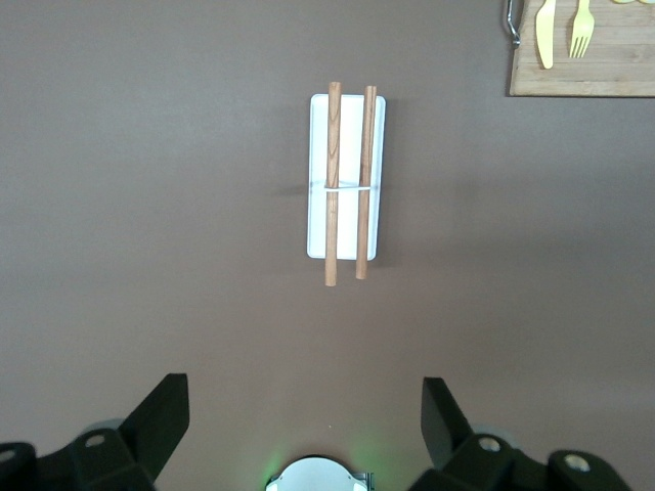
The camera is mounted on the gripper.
1. What's the z-distance of point (355, 300) from the camera? (in inches)
Around 25.5 inches
2. Estimate depth: point (320, 163). (in inches)
Around 23.0 inches
3. How far into the scene is point (36, 121), counting from the camera? (in inches)
Around 22.9 inches
4. How far away does point (27, 373) sit from the point where this was shot? (in inches)
Around 27.3 inches
